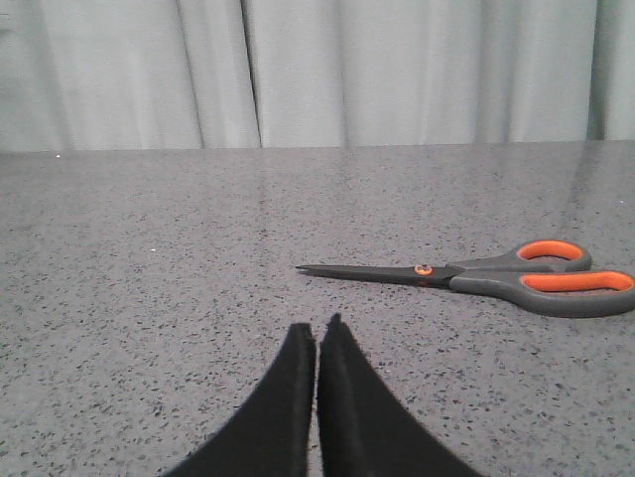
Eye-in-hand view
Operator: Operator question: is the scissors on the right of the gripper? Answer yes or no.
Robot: Yes.
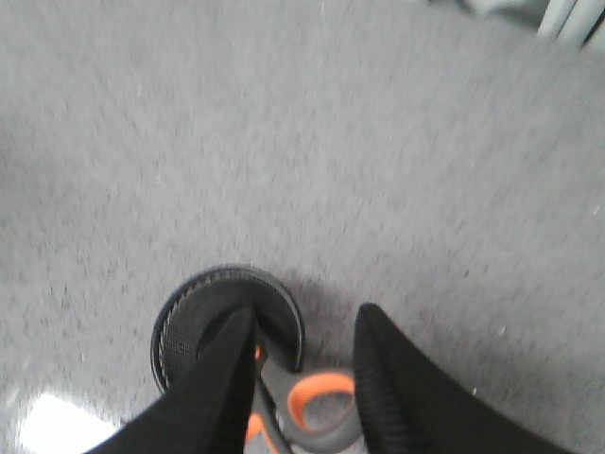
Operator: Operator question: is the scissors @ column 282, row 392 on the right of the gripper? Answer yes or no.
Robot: No.
